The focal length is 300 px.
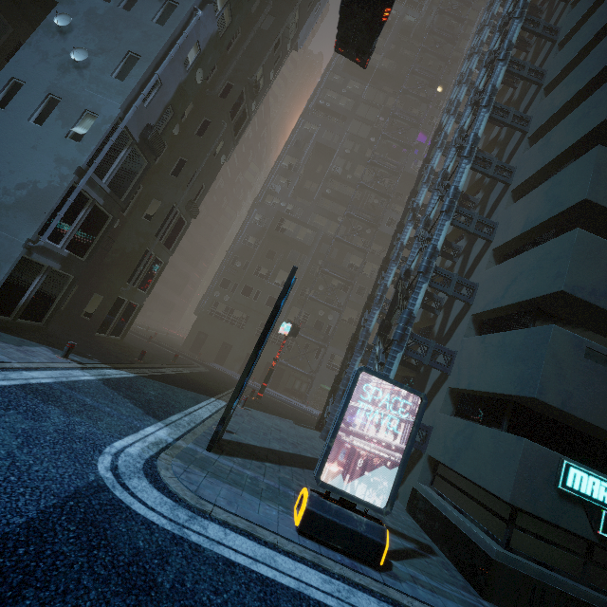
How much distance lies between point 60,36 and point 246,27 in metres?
12.0

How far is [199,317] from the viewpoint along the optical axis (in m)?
34.5

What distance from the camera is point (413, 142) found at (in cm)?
3953

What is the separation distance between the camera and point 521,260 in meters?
10.4

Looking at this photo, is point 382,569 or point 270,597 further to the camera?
point 382,569

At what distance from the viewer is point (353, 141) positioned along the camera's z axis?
40.7m

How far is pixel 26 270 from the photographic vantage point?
10.6 m

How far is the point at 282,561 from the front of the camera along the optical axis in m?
4.77

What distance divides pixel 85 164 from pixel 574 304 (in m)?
16.3

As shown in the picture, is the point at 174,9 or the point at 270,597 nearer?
the point at 270,597

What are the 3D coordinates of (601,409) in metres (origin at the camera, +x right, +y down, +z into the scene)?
(7.39, 2.62, 7.52)

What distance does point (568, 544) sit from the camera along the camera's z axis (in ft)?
23.5

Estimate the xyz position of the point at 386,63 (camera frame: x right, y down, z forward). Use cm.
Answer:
(1196, -3466, 4375)

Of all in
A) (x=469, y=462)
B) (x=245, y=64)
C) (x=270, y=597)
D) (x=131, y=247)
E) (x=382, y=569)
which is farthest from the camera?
(x=245, y=64)

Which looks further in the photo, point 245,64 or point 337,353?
point 337,353

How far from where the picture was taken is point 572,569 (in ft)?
23.2

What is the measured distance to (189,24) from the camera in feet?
41.7

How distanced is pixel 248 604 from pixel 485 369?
29.5 ft

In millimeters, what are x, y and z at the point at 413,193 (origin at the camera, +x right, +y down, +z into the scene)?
(8217, -8217, 22766)

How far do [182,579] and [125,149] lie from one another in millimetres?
14287

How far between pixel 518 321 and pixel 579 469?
444 centimetres

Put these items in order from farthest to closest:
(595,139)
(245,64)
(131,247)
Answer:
(245,64) → (131,247) → (595,139)

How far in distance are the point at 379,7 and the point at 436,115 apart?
39.4 meters
